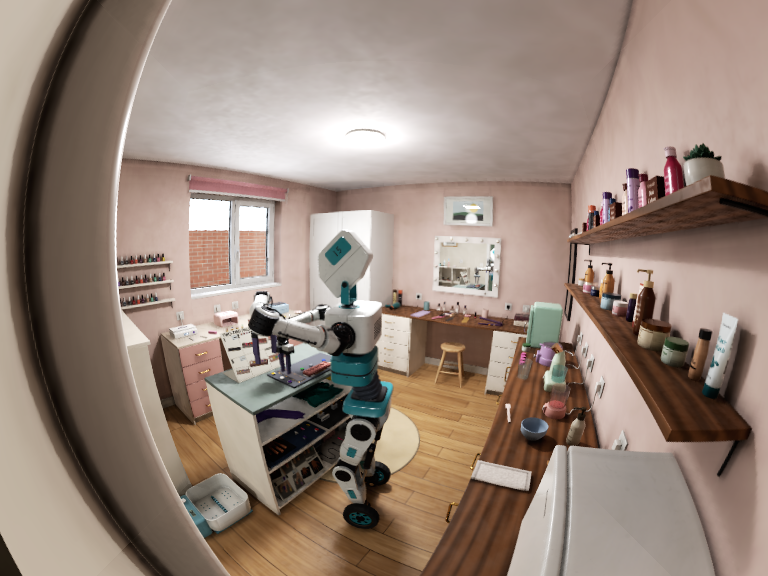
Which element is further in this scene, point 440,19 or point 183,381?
point 183,381

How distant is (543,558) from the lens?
22.5cm

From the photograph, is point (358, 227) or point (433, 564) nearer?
point (433, 564)

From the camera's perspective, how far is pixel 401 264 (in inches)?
153.08

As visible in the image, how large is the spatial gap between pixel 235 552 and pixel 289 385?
108.0 centimetres

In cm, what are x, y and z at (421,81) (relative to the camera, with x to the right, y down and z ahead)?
(18.3, -100.9, 115.7)

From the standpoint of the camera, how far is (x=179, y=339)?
2086mm

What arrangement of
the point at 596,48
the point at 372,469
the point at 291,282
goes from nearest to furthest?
the point at 596,48 → the point at 372,469 → the point at 291,282

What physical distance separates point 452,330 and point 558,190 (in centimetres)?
217.7

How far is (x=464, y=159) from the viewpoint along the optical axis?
2419mm

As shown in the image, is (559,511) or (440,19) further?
(440,19)

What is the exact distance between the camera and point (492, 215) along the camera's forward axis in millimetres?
3177

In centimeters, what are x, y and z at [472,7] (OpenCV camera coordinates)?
(29.1, -92.3, 59.9)

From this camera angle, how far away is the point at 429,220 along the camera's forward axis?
3612 mm

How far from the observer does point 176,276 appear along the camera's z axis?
2.31 m

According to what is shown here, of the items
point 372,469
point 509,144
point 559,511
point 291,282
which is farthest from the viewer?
point 291,282

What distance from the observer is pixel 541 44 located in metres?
0.71

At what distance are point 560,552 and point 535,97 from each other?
171.9 centimetres

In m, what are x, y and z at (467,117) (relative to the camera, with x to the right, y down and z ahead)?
(0.517, -1.057, 1.529)

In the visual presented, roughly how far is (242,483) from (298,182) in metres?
3.43

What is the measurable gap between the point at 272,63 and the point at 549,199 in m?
3.04

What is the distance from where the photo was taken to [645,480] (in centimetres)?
28.9

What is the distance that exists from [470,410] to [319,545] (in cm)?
195.3
